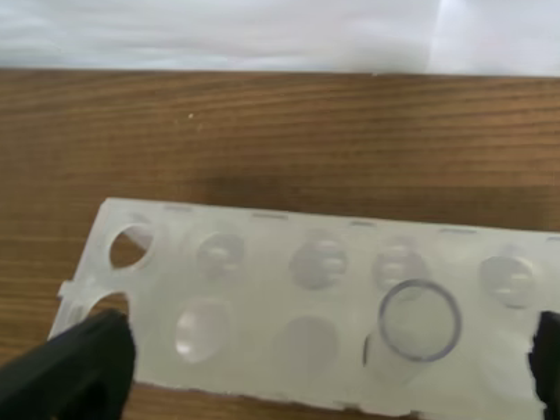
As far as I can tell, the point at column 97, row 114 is thirty-one centimetres from the camera.
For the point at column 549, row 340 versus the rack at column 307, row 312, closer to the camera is the point at column 549, row 340.
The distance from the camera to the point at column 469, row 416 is twelve centimetres.
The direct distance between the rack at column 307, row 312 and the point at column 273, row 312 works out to one centimetre.
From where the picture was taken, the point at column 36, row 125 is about thirty-one centimetres away.
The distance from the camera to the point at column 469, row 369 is twelve centimetres.
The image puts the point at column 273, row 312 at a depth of fourteen centimetres.
